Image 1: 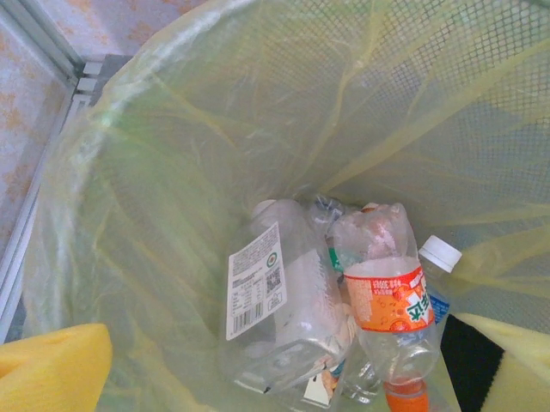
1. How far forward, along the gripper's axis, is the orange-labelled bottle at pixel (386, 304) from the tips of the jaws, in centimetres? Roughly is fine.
~12 cm
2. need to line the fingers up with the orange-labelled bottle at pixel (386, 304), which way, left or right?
Right
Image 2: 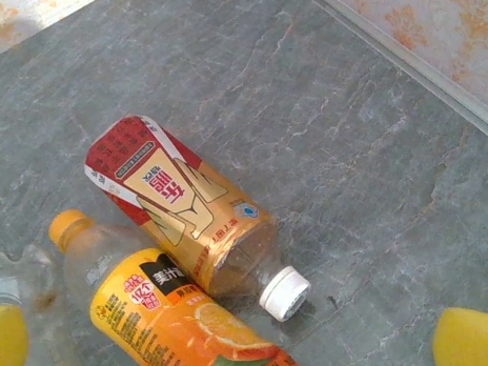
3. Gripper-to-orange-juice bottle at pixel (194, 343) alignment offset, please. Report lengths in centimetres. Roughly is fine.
2 cm to the left, then 11 cm down
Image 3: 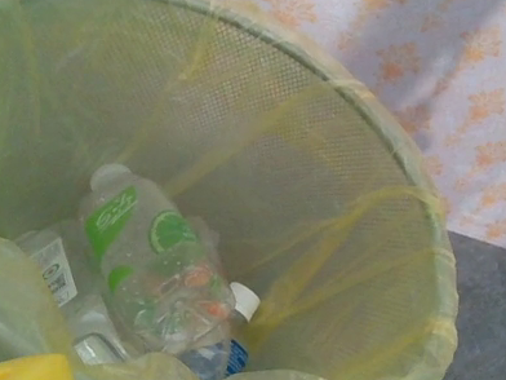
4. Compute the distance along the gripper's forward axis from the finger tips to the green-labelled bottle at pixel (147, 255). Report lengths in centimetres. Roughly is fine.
~19 cm
